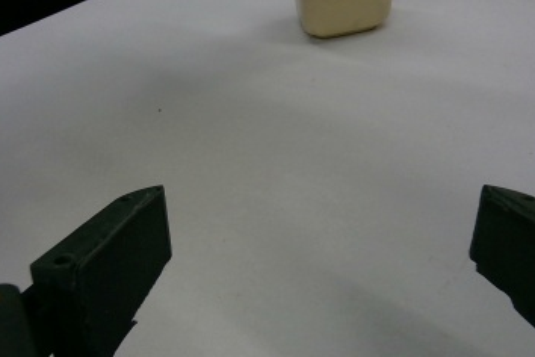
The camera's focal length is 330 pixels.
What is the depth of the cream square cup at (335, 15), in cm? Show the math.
Real size ≈ 7.8 cm
Edges: (299, 15), (387, 15)
Apparent size = 387 - 299 = 88 px
Depth = focal length × real size / apparent size = 330 × 7.8 / 88 = 29.2 cm
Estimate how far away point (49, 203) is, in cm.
21.0
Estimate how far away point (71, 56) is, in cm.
36.9
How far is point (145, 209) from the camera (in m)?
0.08
